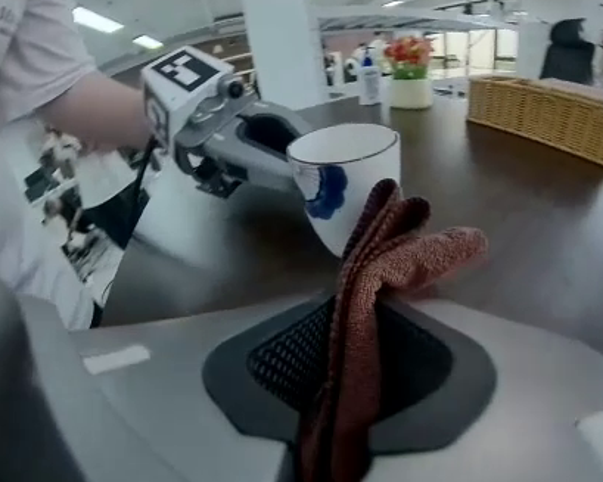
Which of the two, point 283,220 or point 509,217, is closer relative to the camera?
point 509,217

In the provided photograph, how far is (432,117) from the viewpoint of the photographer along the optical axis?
38.0 cm

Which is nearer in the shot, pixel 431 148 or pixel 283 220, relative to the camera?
pixel 283 220

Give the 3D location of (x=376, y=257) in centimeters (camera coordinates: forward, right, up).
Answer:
(9.9, 3.4, -0.8)

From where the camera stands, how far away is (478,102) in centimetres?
27.9

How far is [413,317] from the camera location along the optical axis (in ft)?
0.254

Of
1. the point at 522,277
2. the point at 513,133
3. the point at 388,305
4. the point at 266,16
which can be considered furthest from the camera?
the point at 266,16

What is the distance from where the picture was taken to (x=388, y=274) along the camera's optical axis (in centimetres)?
9.6

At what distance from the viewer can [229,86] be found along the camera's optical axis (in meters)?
0.183

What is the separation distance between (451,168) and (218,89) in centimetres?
29.0

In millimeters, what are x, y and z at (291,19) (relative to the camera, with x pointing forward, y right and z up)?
(585, -96, 803)

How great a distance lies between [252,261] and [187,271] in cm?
7.0

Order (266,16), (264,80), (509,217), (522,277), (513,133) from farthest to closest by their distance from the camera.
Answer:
(264,80) → (266,16) → (513,133) → (509,217) → (522,277)

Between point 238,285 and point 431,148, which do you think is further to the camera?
point 431,148

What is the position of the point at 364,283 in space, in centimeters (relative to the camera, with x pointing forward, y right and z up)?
(9.7, 2.7, -2.0)

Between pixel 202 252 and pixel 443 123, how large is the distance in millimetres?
468

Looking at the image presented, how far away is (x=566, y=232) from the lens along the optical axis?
0.370ft

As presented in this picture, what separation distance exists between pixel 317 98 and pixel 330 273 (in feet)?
2.849

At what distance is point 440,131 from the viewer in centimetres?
31.6

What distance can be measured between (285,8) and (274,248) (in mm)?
911

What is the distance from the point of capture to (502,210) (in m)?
0.160

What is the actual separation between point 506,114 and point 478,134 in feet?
0.231

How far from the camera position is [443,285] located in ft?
0.457
